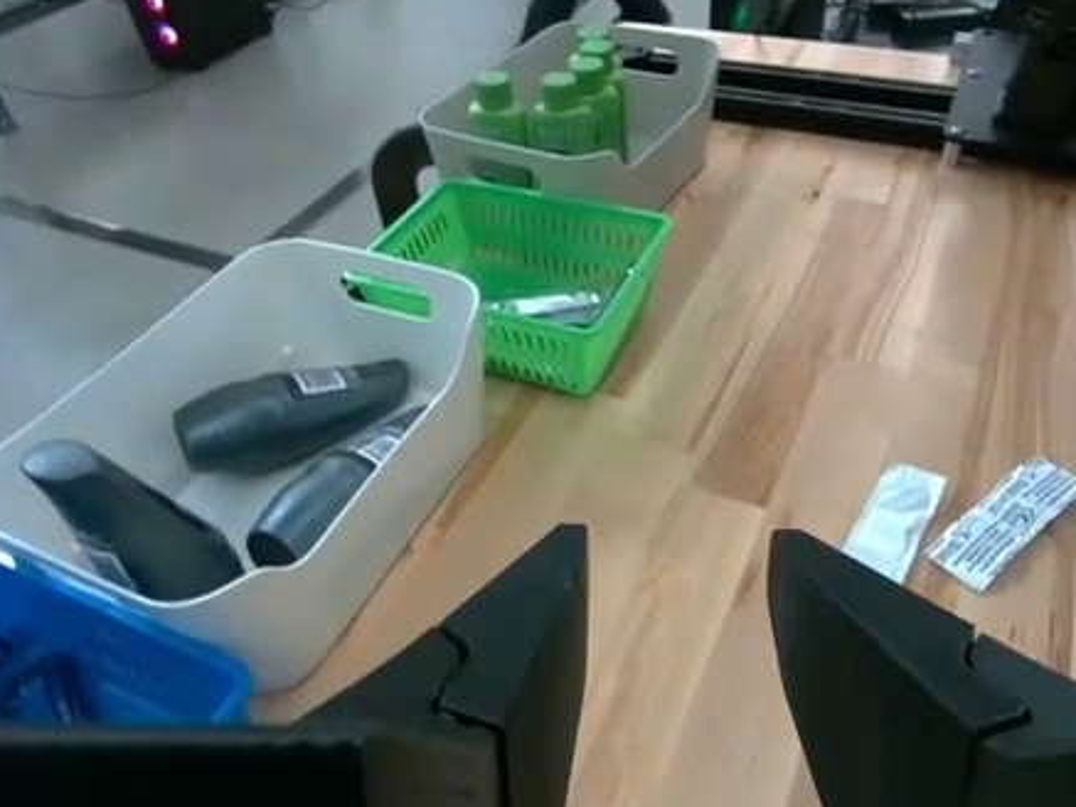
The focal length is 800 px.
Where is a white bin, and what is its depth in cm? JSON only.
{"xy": [272, 318], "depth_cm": 42.0}
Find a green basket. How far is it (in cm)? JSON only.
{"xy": [535, 244], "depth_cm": 49.5}
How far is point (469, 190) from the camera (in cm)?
49.1
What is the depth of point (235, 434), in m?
0.37
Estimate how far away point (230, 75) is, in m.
3.12
